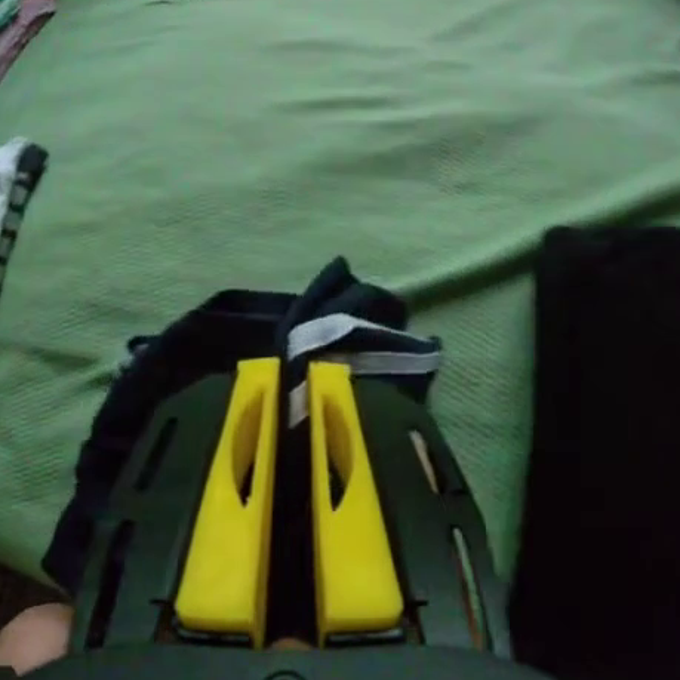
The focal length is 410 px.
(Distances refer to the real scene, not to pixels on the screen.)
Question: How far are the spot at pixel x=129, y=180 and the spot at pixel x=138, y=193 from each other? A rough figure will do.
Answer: 27 mm

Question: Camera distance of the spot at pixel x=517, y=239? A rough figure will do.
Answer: 366 mm

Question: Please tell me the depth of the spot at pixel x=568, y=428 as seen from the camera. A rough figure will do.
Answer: 266 mm

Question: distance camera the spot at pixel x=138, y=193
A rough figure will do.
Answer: 410 mm

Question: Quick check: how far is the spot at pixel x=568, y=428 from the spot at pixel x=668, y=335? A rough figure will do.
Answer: 108 mm

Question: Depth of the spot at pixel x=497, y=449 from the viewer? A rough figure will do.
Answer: 325 mm

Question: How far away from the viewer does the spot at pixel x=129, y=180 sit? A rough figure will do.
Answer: 416 mm

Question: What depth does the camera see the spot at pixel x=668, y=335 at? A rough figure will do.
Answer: 257 mm

